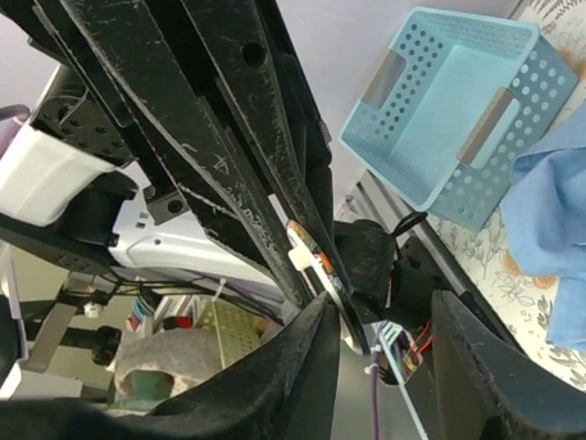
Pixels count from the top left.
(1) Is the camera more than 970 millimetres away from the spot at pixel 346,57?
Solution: No
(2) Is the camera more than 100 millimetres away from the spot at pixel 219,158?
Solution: Yes
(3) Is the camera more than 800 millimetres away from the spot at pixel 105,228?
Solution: No
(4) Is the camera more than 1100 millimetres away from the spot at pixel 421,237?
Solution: No
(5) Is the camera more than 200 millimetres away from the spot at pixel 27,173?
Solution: Yes
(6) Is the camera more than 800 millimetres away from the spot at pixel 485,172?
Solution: No
